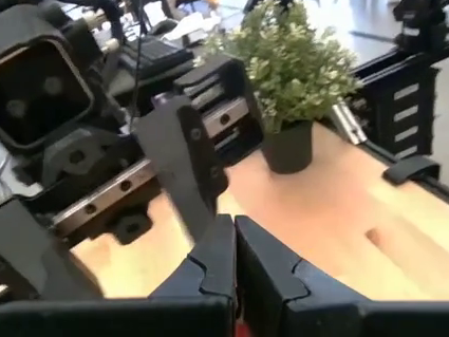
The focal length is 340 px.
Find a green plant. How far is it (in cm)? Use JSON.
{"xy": [293, 54], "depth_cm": 36.0}
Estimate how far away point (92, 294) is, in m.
0.124
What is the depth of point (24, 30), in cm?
14.6
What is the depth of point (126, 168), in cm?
17.5
